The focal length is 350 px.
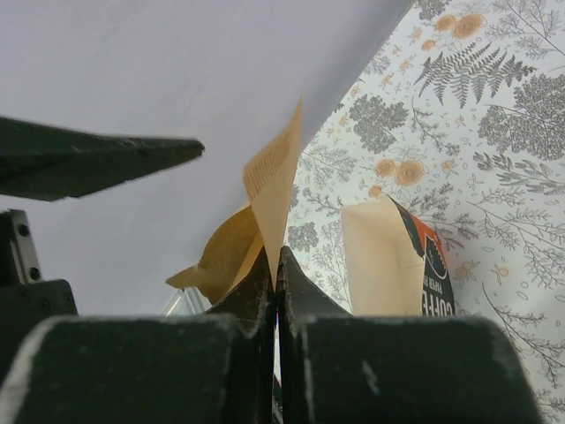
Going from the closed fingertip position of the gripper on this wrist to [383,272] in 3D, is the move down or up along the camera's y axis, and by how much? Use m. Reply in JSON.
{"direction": "down", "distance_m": 0.038}

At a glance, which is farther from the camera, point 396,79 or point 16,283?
point 396,79

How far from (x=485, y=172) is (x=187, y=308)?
604 millimetres

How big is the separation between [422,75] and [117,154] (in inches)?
20.66

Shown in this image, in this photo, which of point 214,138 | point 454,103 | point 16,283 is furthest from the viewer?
point 214,138

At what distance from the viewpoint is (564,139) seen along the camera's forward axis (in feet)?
1.227

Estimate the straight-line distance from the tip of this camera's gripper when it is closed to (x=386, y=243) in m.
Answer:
0.214

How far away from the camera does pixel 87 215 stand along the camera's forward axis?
1.950ft

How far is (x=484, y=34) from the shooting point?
0.482 m

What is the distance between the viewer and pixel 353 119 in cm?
59.8

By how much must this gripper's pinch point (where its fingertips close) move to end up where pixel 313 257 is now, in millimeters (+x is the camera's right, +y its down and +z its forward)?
(55, 53, 406)

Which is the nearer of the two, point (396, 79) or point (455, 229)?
point (455, 229)

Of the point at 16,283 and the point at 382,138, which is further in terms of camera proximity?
the point at 382,138

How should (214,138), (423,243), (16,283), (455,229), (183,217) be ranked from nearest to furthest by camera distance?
(16,283) < (423,243) < (455,229) < (214,138) < (183,217)

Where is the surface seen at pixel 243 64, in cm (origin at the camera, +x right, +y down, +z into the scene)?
(-6.4, -25.1, 58.4)

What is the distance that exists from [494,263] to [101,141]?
403 millimetres

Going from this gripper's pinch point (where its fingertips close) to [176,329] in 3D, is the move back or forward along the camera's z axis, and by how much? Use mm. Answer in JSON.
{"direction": "back", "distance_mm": 116}

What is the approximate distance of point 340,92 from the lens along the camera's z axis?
67.0cm

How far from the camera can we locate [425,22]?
1.838ft

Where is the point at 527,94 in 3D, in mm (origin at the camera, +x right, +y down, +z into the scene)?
(299, -143, 415)

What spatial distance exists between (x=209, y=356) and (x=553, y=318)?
411mm

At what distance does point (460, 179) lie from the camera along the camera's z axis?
43.6 centimetres

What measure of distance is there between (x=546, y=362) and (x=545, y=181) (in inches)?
7.32

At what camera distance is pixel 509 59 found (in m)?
0.445

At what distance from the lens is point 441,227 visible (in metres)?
0.432

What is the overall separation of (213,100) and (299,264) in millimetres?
316

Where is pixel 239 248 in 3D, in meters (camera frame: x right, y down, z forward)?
(-0.018, 0.015, 0.149)
